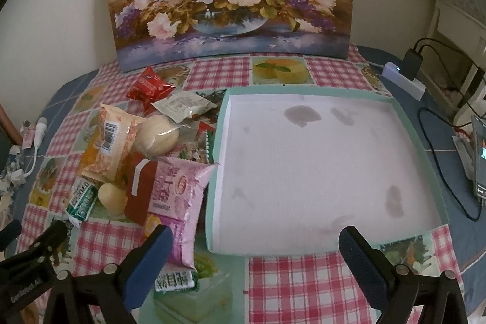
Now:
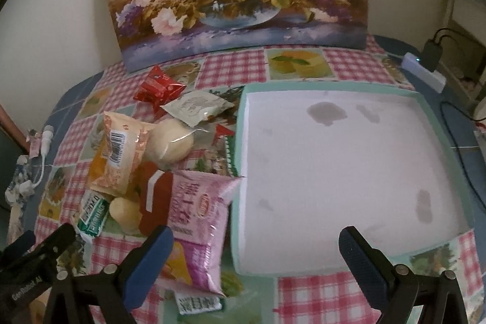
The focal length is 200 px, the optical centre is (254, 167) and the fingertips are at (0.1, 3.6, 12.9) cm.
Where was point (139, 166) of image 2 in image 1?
[127, 155]
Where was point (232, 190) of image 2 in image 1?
[208, 175]
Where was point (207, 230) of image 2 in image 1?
[184, 206]
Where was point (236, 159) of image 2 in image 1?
[214, 151]
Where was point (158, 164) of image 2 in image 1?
[145, 154]
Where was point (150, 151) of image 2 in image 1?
[138, 144]
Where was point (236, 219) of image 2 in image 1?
[212, 203]
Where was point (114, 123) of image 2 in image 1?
[108, 114]
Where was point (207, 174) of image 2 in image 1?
[187, 161]
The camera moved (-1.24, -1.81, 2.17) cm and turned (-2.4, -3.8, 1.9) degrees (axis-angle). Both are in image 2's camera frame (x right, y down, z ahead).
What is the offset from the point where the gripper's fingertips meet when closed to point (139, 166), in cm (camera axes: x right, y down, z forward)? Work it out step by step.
Same point in image 1: (127, 155)
Lens distortion: too large to triangulate
Depth ≈ 20.2 cm
Right of the camera ≈ -13.2 cm
Down from the camera ≈ -0.1 cm
Offset = (right, down, depth) − fingertips = (-13.2, -0.1, 20.2) − (0.1, 3.6, 12.9) = (-13.3, -3.7, 7.3) cm
If I closed now, would that point be between the fingertips? no
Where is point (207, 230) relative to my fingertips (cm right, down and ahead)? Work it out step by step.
Same point in image 1: (184, 206)
Lens distortion: small
With the camera's turn undone = (184, 206) rotated by (2.4, 3.8, -1.9) degrees = (200, 199)
Parallax in y = 199 − 230 = -31 px
Pixels from centre = 199 − 167 = 32 px
Depth = (focal length × move down − pixels from centre × move ahead) / parallax = (200 × (-1.81) − 32 × 2.17) / (-31) = (-362 − 69.44) / (-31) = -431.44 / (-31) = 13.9 cm
Right of the camera ≈ -3.4 cm
Down from the camera ≈ 4.6 cm
Offset = (right, down, depth) − fingertips = (-3.4, 4.6, 13.9) − (0.1, 3.6, 12.9) = (-3.5, 1.0, 1.0) cm
If I closed now, would that point be between the fingertips? maybe
